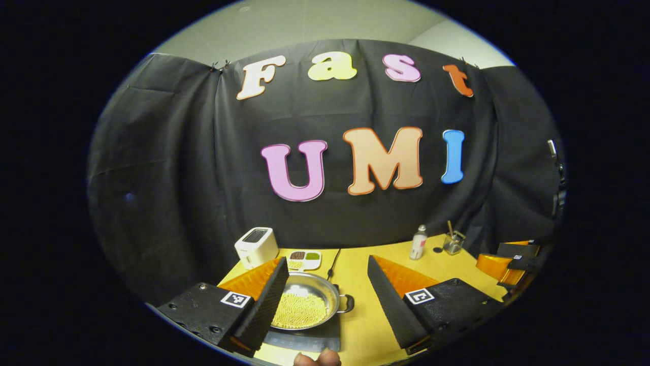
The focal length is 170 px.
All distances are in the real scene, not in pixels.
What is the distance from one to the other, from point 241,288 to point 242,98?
2.816 feet

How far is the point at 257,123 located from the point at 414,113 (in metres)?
0.696

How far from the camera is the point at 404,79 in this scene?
50.9cm

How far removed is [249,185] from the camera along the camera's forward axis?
0.725 m

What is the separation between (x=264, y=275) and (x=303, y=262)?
0.625 metres

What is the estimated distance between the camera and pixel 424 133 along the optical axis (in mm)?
570

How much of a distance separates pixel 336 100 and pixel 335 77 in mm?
135

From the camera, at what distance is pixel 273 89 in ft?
1.940

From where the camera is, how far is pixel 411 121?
565 mm

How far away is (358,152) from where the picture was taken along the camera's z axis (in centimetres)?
62.1

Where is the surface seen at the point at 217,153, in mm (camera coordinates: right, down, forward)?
(-568, -194, 701)

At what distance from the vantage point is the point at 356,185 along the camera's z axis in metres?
0.659

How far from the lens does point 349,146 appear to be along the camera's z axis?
62.5cm

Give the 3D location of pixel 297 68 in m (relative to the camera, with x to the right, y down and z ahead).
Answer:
(-0.129, -0.611, 0.551)

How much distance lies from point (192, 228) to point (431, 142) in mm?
1279

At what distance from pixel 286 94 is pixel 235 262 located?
111.4 centimetres

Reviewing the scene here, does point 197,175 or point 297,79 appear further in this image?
point 197,175

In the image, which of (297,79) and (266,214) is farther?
(266,214)

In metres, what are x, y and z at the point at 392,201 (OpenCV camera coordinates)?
(0.291, 0.075, 0.668)

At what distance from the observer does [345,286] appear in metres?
0.484

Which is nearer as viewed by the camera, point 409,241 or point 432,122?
point 432,122
